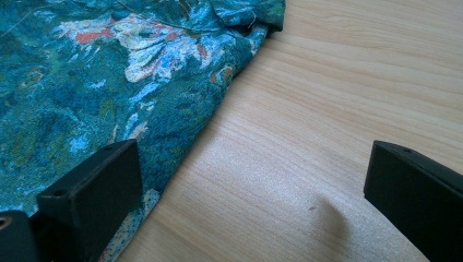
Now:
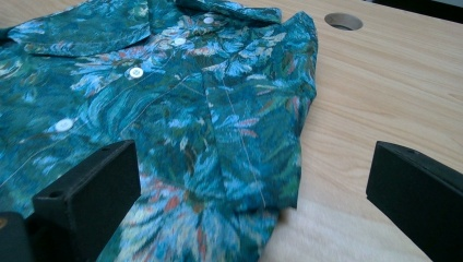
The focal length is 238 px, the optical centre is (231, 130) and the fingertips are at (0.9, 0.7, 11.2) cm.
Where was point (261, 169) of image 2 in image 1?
[250, 1]
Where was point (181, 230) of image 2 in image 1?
[183, 46]
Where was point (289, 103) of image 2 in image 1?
out of view
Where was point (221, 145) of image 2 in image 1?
out of view
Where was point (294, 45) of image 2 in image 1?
out of view
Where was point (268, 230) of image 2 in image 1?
[259, 37]
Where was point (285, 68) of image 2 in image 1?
out of view
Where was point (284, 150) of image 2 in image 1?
out of view
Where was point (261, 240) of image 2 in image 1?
[253, 41]
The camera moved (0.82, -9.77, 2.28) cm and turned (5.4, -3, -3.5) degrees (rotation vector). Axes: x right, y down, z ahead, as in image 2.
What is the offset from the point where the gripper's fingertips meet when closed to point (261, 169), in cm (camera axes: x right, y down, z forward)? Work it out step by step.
Same point in image 1: (250, 1)
Lens distortion: small
With the camera's turn undone = (250, 1) rotated by (-5.4, 3, 3.5) degrees = (268, 30)
Parallax in y = 30 - 169 = -139 px
Pixels from centre = 30 - 130 = -100 px
Depth = (focal length × move down - pixels from centre × move ahead) / parallax = (238 × (-9.77) - (-100) × 2.28) / (-139) = (-2325.26 - (-228)) / (-139) = -2097.26 / (-139) = 15.1 cm
Right of the camera = (x - centre x) × depth / focal length = (261 - 231) × 15.1 / 238 = 1.9 cm
Down from the camera = (y - centre y) × depth / focal length = (169 - 130) × 15.1 / 238 = 2.5 cm
From the fingertips = (right, down, depth) - fingertips = (1.9, 2.5, 15.1) - (0.9, 0.7, 11.2) = (1.0, 1.8, 3.9) cm
Would the fingertips close on that exact spot? no
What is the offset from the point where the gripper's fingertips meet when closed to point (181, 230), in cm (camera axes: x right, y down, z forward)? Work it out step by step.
Same point in image 1: (183, 46)
Lens distortion: small
With the camera's turn undone = (183, 46) rotated by (-5.4, 3, 3.5) degrees = (201, 69)
Parallax in y = 69 - 230 = -161 px
Pixels from centre = 69 - 130 = -61 px
Depth = (focal length × move down - pixels from centre × move ahead) / parallax = (238 × (-9.77) - (-61) × 2.28) / (-161) = (-2325.26 - (-139.08)) / (-161) = -2186.18 / (-161) = 13.6 cm
Right of the camera = (x - centre x) × depth / focal length = (181 - 231) × 13.6 / 238 = -2.9 cm
Down from the camera = (y - centre y) × depth / focal length = (230 - 130) × 13.6 / 238 = 5.7 cm
From the fingertips = (right, down, depth) - fingertips = (-2.9, 5.7, 13.6) - (0.9, 0.7, 11.2) = (-3.8, 5.0, 2.4) cm
Would the fingertips close on that exact spot? no
